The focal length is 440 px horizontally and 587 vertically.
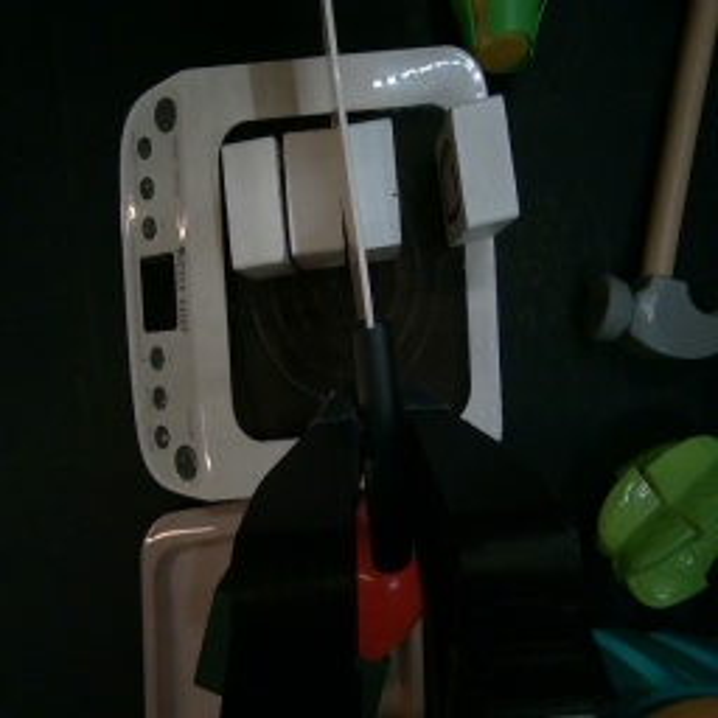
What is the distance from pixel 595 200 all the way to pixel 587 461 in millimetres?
116

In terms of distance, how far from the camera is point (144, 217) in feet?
0.735

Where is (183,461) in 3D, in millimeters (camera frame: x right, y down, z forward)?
(-89, 40, 221)

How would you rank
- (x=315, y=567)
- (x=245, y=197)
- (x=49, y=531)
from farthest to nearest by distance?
(x=49, y=531), (x=245, y=197), (x=315, y=567)

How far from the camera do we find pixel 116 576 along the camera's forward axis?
0.243m

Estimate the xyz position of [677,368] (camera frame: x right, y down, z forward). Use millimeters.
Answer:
(189, 5, 260)

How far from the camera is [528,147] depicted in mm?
259

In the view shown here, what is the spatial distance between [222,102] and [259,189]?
0.053m

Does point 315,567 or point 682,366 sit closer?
point 315,567

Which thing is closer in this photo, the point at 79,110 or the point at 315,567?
the point at 315,567

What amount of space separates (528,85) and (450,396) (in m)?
0.148

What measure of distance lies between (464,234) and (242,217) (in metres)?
0.104

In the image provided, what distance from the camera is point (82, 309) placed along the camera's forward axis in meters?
0.244

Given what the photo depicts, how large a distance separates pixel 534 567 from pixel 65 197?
27.7cm

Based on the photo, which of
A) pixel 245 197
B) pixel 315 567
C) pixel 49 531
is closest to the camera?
pixel 315 567

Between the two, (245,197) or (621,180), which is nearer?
(245,197)

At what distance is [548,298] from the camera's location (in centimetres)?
25.8

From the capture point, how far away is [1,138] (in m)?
0.244

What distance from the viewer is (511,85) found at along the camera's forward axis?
25.9cm

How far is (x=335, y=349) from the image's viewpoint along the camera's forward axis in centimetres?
24.0

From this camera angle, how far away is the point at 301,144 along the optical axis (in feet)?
0.656

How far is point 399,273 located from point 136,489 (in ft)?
0.564

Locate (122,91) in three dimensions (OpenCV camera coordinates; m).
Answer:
(-0.136, -0.113, 0.248)
